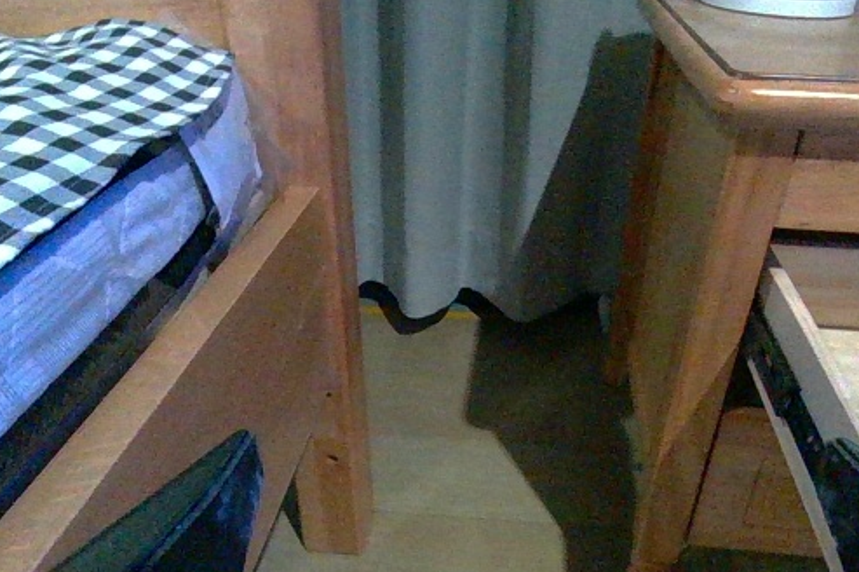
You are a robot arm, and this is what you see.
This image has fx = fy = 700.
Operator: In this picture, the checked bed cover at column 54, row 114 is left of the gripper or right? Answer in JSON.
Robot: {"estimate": "left"}
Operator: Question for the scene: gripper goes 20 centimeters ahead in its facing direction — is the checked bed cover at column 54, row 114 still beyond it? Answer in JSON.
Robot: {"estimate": true}
